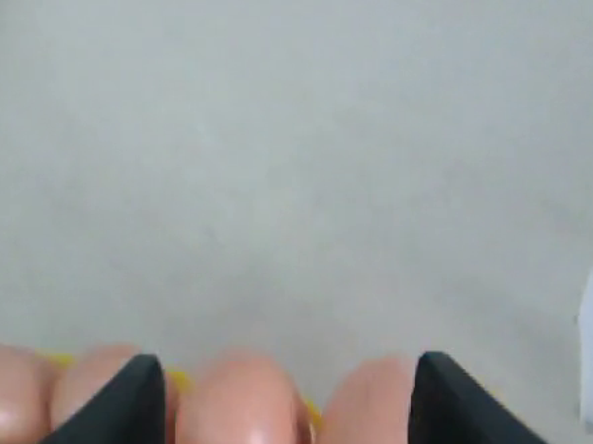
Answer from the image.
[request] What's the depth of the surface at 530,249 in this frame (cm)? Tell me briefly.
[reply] The surface at 530,249 sits about 28.2 cm away.
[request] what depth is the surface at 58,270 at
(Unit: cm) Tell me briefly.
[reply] Looks like 35.9 cm.
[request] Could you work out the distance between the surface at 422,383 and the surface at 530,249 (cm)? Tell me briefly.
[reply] Somewhere around 19.0 cm.
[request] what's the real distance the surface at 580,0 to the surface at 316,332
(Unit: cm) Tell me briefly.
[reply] roughly 23.9 cm
